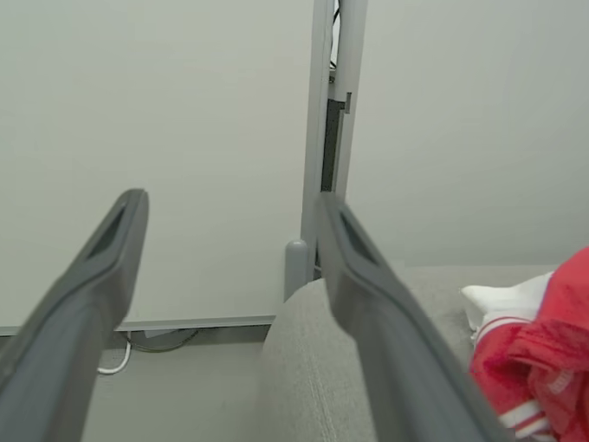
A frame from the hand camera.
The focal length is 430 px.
how much behind the surface at (x=240, y=160) is the surface at (x=483, y=198)
Use metres. Answer in JSON. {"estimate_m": 0.118}
How far is the seat at (x=307, y=394) from me, looking through this camera? Use metres. Answer in JSON. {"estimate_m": 0.359}
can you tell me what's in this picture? a gripper's two grey fingers are in front of a rounded grey padded surface with some red and white fabric on it, with pale panels behind and cables on the floor.
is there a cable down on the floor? yes, there is
What depth would a depth sensor at the camera report for the surface at (x=426, y=0)? Use metres. Answer in JSON. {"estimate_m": 0.628}
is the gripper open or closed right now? it's open
How far does the surface at (x=72, y=92) lie from the point of view of this shot? Use metres. Answer in JSON. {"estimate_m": 0.585}
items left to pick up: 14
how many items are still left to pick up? there are 14 items left to pick up.
